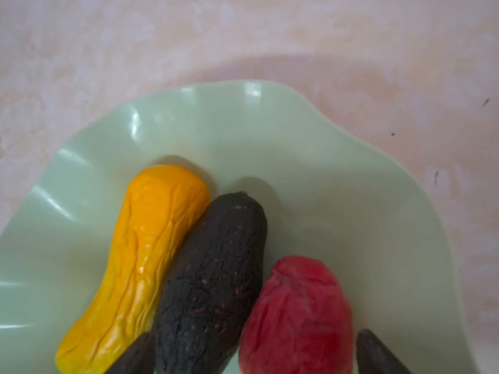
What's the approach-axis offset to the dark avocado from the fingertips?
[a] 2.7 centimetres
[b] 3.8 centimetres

a

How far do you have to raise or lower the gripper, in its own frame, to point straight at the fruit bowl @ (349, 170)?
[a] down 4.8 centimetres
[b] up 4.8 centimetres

b

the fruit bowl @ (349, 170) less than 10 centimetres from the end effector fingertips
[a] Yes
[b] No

a

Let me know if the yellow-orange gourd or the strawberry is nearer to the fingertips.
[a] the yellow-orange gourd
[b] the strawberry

b

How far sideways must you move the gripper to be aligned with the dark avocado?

Left 1.7 centimetres.

